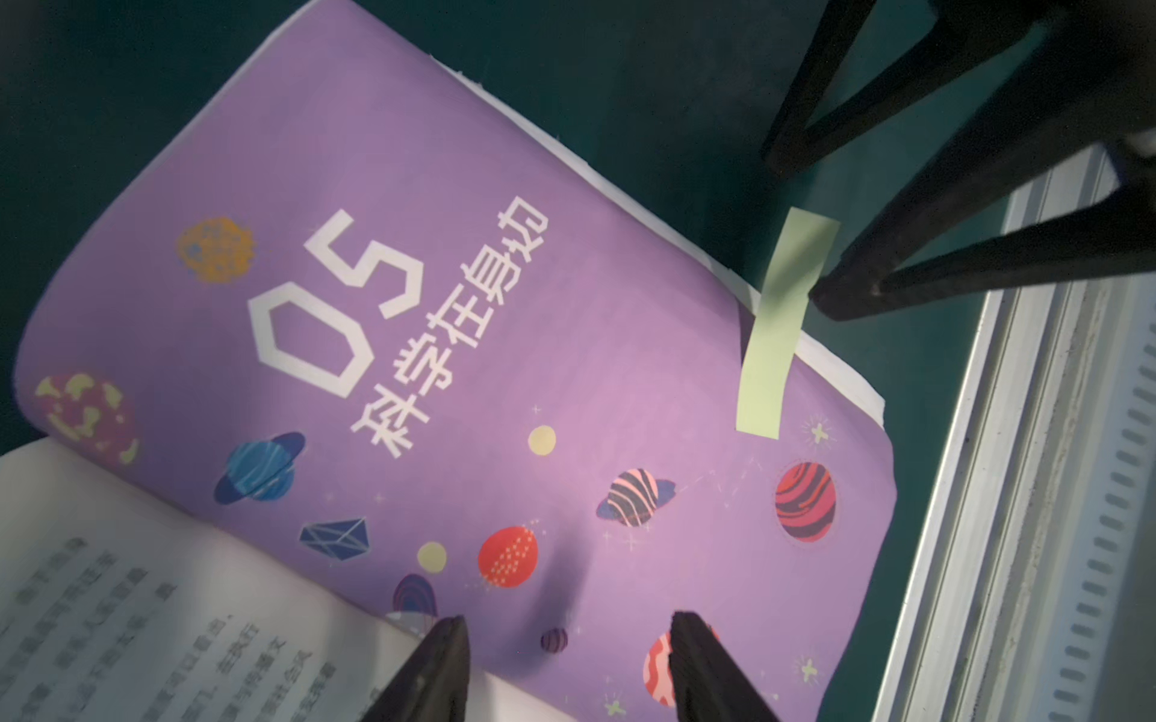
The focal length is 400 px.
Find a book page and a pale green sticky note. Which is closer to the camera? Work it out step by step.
Book page: at (154, 623), depth ~ 11.1 cm
Pale green sticky note: at (808, 231), depth ~ 15.1 cm
Compare the depths: 11.1 < 15.1
Answer: book page
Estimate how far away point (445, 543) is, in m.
0.12
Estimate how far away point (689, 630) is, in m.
0.08
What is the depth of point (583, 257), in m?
0.14
